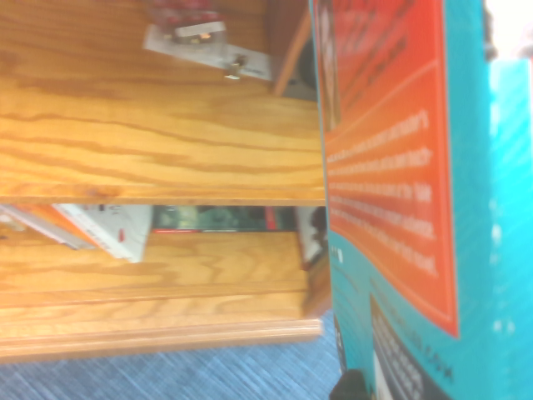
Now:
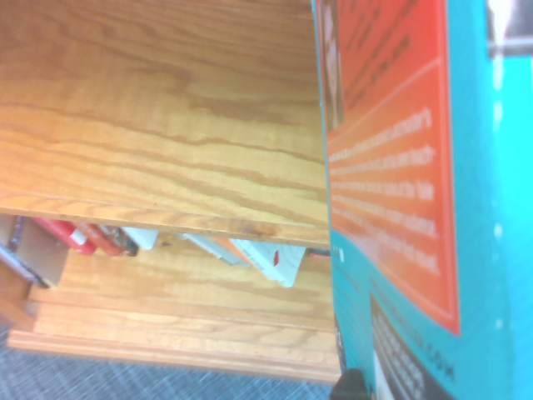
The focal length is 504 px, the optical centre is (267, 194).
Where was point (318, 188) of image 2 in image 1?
[155, 153]
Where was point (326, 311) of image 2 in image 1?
[174, 279]
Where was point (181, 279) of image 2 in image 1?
[23, 271]
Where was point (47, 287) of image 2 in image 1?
out of view
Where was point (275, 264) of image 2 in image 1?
[120, 241]
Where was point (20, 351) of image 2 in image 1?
out of view
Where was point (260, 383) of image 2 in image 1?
[116, 360]
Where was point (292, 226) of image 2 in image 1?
[134, 186]
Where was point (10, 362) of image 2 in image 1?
out of view
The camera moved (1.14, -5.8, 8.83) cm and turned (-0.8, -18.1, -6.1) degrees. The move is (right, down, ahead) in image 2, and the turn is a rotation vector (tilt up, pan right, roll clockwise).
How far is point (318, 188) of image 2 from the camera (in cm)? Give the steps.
In image 1: (155, 153)
Lens distortion: small
With the camera's turn undone = (155, 153) rotated by (0.8, 18.1, 6.1) degrees = (321, 144)
Parallax in y = 144 - 188 = -44 px
Pixels from centre = 144 - 194 = -50 px
Depth = (focal length * move down - pixels from centre * move ahead) / parallax = (504 * (-5.8) - (-50) * 8.83) / (-44) = (-2923.2 - (-441.5)) / (-44) = -2481.7 / (-44) = 56.4 cm
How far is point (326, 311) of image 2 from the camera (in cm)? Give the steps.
In image 1: (174, 279)
Lens distortion: small
With the camera's turn undone = (174, 279) rotated by (0.8, 18.1, 6.1) degrees = (326, 269)
Parallax in y = 269 - 311 = -42 px
Pixels from centre = 269 - 194 = 75 px
Depth = (focal length * move down - pixels from centre * move ahead) / parallax = (504 * (-5.8) - 75 * 8.83) / (-42) = (-2923.2 - 662.25) / (-42) = -3585.45 / (-42) = 85.4 cm
